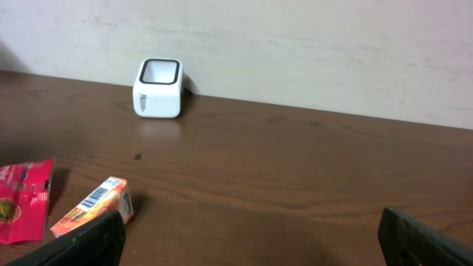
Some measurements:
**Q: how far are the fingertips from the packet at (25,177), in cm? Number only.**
32.5

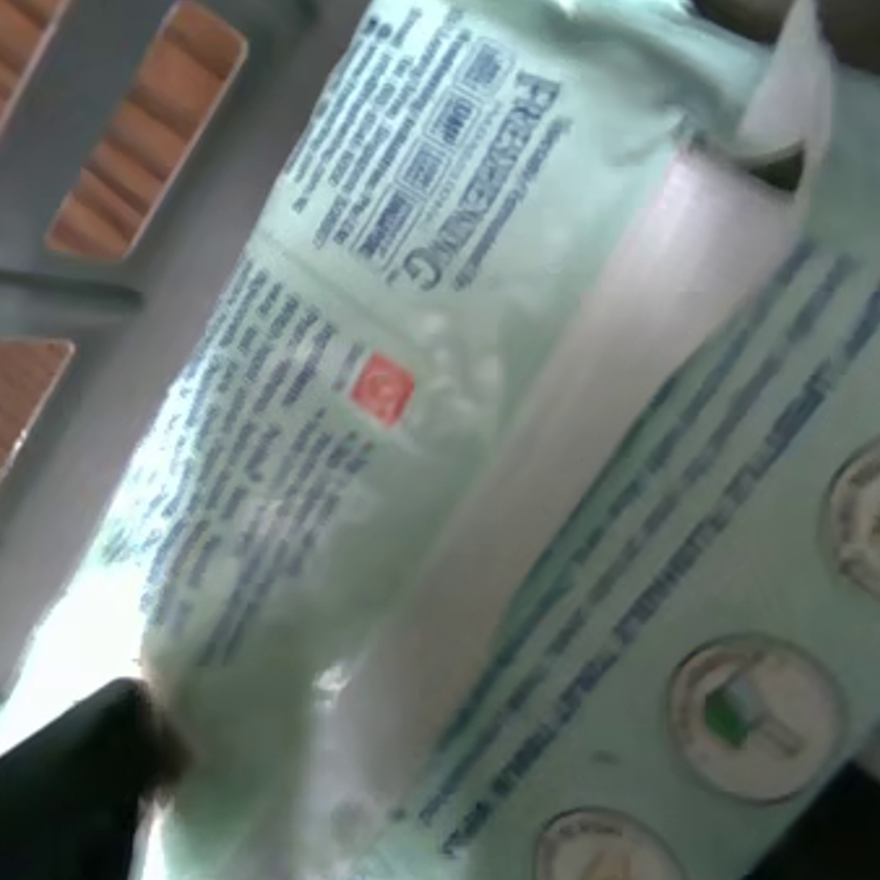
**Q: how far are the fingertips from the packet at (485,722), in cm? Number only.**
2.5

